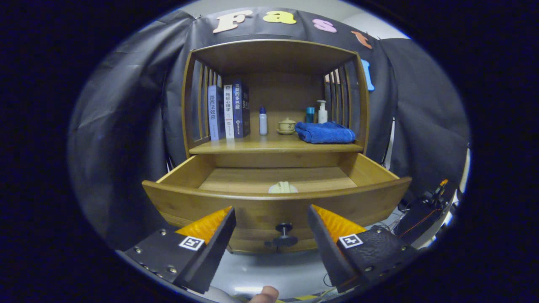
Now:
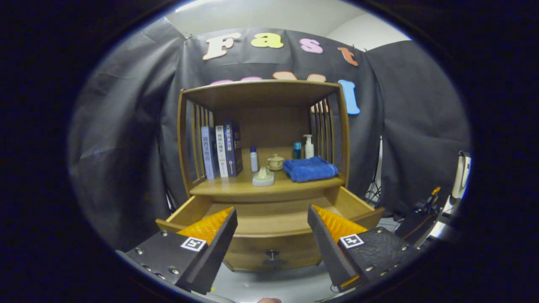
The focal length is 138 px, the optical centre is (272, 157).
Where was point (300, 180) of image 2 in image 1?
[315, 141]
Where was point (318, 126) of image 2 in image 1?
[334, 93]
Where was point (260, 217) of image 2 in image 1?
[267, 183]
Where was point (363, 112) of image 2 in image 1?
[377, 90]
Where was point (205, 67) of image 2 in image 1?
[215, 38]
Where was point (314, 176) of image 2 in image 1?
[330, 138]
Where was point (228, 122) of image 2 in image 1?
[237, 81]
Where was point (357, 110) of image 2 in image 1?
[372, 87]
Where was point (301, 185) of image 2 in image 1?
[316, 146]
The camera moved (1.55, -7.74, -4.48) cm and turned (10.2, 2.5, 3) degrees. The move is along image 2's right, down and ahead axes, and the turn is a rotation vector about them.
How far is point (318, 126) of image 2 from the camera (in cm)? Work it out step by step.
Same point in image 1: (334, 93)
Lens distortion: too large to triangulate
Estimated depth ≈ 63.0 cm
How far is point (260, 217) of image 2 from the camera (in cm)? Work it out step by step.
Same point in image 1: (267, 183)
Lens distortion: too large to triangulate
Estimated depth ≈ 43.1 cm
